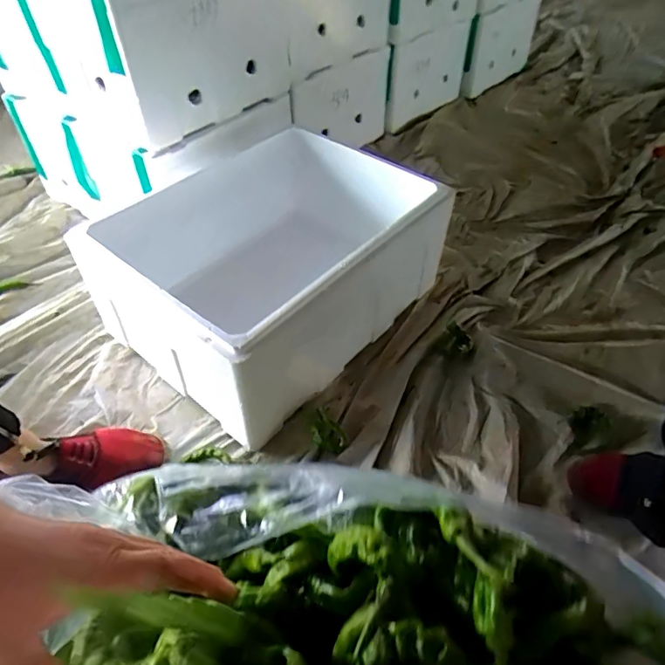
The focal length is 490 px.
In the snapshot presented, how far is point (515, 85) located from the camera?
6.155 feet

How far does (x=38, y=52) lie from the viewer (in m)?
1.032

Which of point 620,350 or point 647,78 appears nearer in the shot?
point 620,350

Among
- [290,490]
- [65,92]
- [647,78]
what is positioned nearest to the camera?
[290,490]

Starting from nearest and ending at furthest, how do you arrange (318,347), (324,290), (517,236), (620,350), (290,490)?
1. (290,490)
2. (324,290)
3. (318,347)
4. (620,350)
5. (517,236)

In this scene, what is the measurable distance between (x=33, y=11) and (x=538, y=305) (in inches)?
46.61

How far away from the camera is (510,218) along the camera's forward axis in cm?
129.9

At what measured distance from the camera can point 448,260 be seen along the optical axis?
1185 millimetres

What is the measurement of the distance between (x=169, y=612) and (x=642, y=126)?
1873mm

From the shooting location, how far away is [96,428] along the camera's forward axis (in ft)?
2.742

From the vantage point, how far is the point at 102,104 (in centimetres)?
101.0

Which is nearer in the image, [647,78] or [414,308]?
[414,308]

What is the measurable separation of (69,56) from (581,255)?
119.8 centimetres

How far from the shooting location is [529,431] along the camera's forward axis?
0.834 metres

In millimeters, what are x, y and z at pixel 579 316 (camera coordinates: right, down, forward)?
(529, -35, 1043)

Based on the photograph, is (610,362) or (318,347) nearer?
(318,347)

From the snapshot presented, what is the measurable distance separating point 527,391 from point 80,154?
1134 mm

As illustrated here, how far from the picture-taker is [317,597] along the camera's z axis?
37.1cm

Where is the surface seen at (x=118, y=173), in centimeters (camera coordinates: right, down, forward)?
(-49.2, -36.6, 111.9)

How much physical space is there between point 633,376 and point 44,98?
1.406 meters

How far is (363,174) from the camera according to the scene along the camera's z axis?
1.049 meters

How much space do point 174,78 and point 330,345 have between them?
2.165 feet

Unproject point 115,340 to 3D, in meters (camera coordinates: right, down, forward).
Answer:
(-0.434, 0.017, 0.975)
